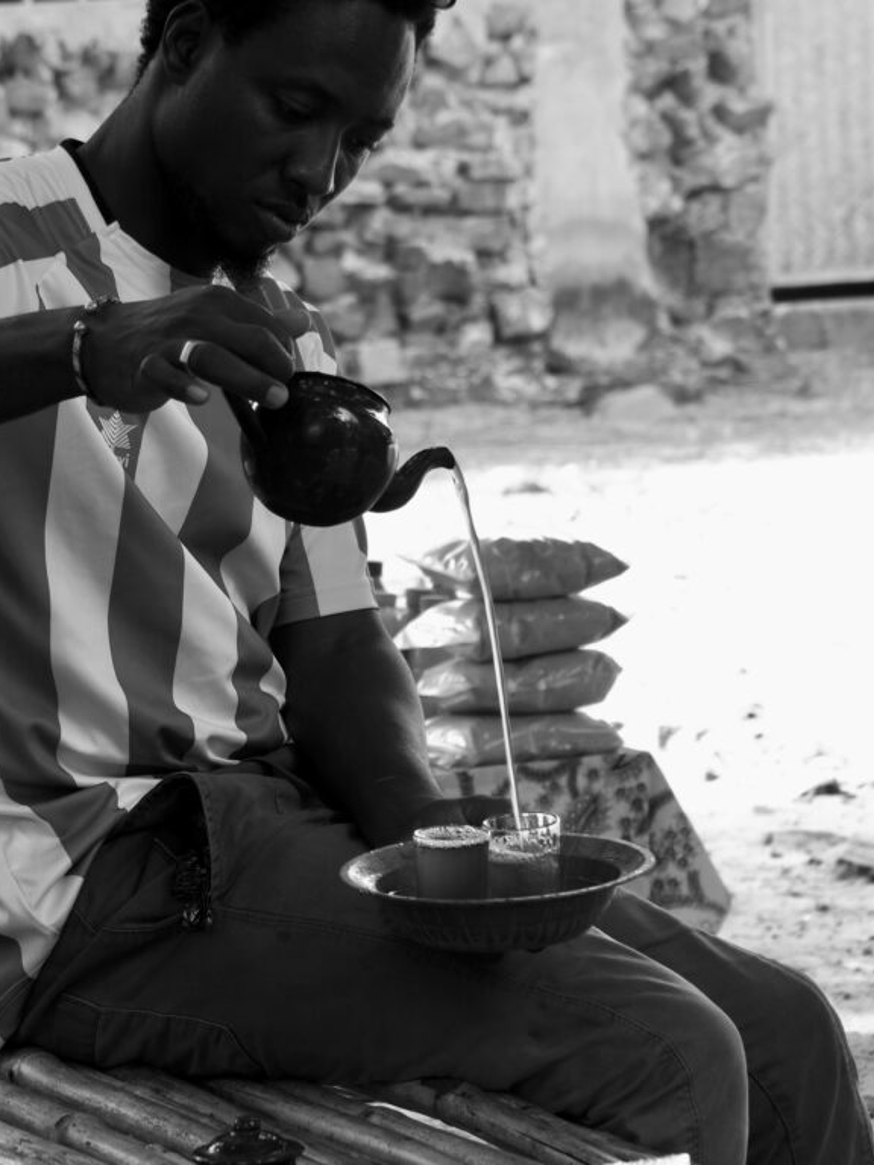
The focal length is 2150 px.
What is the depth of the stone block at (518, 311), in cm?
1118.0
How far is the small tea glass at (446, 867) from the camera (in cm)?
201.2
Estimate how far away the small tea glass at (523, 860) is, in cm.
209.6
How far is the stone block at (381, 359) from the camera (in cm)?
1110.9
